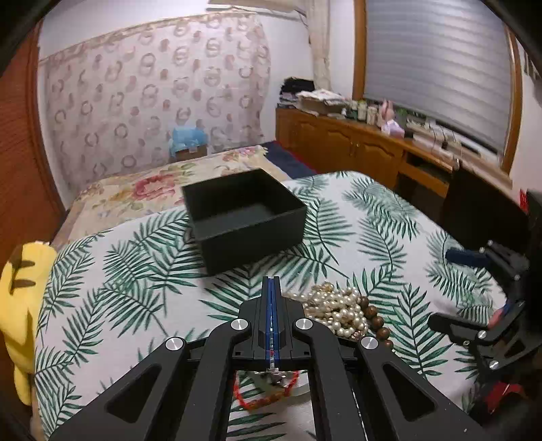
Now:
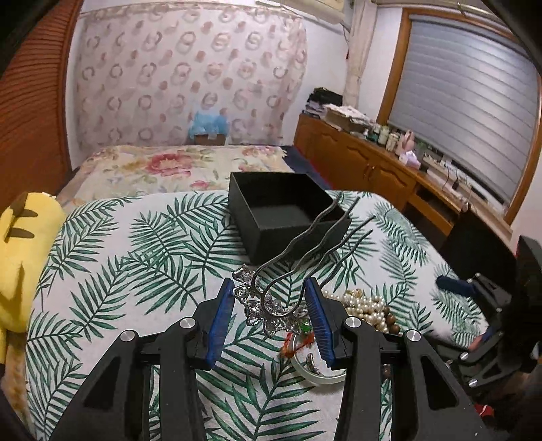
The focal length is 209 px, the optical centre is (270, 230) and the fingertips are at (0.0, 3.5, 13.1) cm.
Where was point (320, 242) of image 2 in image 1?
[276, 238]
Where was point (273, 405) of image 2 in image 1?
[231, 430]
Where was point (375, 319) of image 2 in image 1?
[346, 316]
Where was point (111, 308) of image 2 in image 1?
[92, 336]
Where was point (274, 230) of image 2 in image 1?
[214, 238]
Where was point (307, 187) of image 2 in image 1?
[267, 182]
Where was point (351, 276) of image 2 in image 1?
[321, 269]
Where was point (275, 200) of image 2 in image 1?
[235, 204]
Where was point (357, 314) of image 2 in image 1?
[322, 314]
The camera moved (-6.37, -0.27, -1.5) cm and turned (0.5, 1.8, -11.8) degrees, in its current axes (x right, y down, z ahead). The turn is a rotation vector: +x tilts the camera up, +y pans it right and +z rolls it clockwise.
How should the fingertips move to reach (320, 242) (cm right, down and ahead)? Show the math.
Match in image 1: (276, 238)
Lens distortion: small
With the camera's turn undone = (276, 238) rotated by (-0.5, -1.8, 11.8) degrees = (268, 240)
Parallax in x = 268 - 320 = -52 px
Pixels from centre = 268 - 270 = -2 px
Depth = (focal length * move right - pixels from centre * move ahead) / parallax = (209 * (-6.37) - (-2) * (-1.5)) / (-52) = (-1331.33 - 3) / (-52) = -1334.33 / (-52) = 25.7 cm
Right of the camera = (x - centre x) * depth / focal length = (320 - 270) * 25.7 / 209 = 6.1 cm
Down from the camera = (y - centre y) * depth / focal length = (242 - 230) * 25.7 / 209 = 1.5 cm
From the fingertips = (right, down, depth) - fingertips = (6.1, 1.5, 25.7) - (0.0, 3.5, 13.1) = (6.1, -2.0, 12.6) cm
Between the fingers? no
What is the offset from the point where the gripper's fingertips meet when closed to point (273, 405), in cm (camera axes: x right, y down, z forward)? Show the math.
Match in image 1: (231, 430)
Lens distortion: too large to triangulate
Estimated depth ≈ 12.5 cm
Right of the camera ≈ 0.2 cm
Down from the camera ≈ 14.0 cm
From the fingertips = (right, down, depth) - fingertips = (0.2, 14.0, 12.5) - (0.0, 3.5, 13.1) = (0.2, 10.5, -0.6) cm
Between the fingers? no
